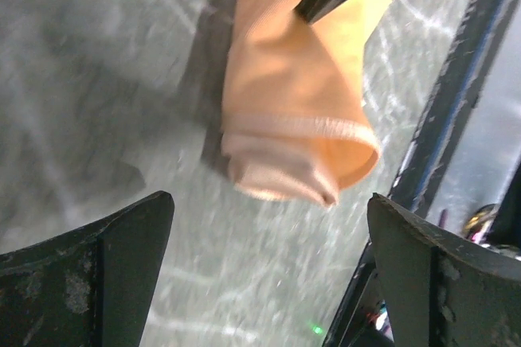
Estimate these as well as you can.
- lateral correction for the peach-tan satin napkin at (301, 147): right
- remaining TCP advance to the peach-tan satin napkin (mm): 19
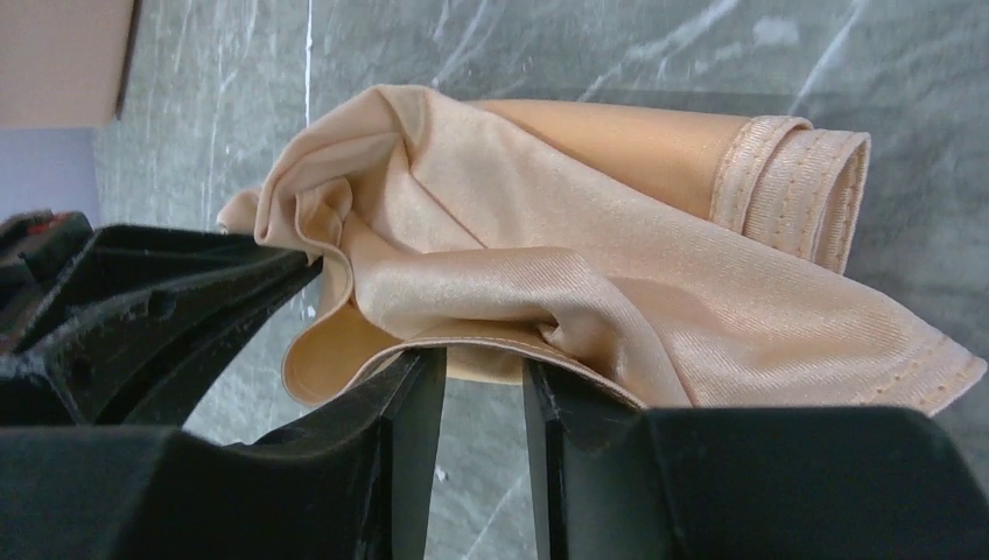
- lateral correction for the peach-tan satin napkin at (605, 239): right
